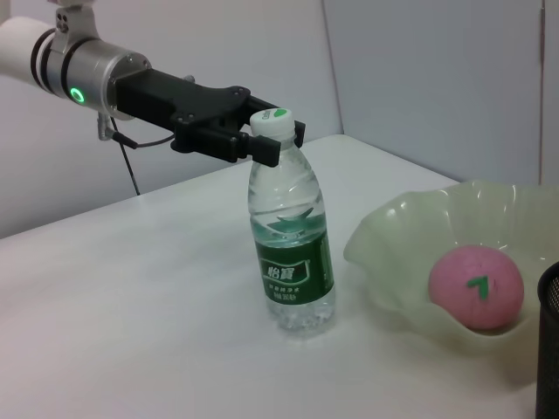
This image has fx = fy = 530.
Using depth, how far is the spot at pixel (262,318) from the spot at pixel (400,319)? About 12.1 centimeters, straight-line.
Using depth, how far is the spot at pixel (304,385) from the spot at pixel (288,402)? About 1.9 centimeters, straight-line.
Using depth, how far is the spot at pixel (210,16) from the spot at pixel (492,194)? About 49.3 centimeters, straight-line.
For the spot at pixel (288,402) and the spot at pixel (533,136), which is farther from the camera? The more distant is the spot at pixel (533,136).
